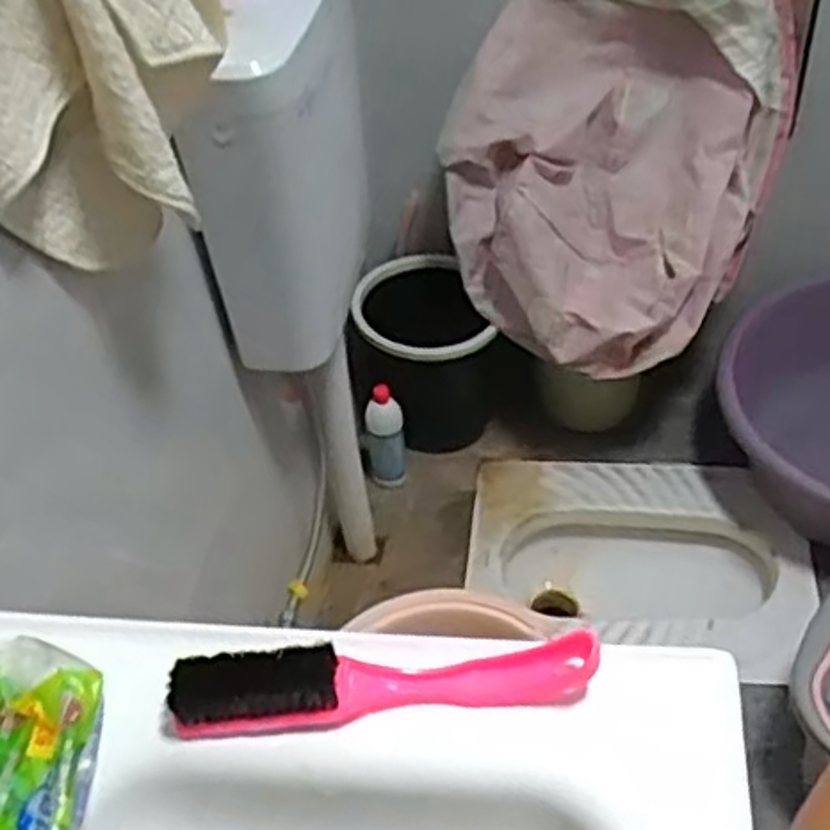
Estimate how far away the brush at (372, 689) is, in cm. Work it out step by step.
Opposite edges: (165, 703), (599, 659)
Real span parallel to the image plane ~ 23.4 cm
Span in pixels = sqrt((599 - 165)**2 + (703 - 659)**2) = 436 px
Focal length ~ 1000 px
Distance from the camera = focal length * real span / span in pixels = 1000 * 23.4 / 436 = 53.7 cm
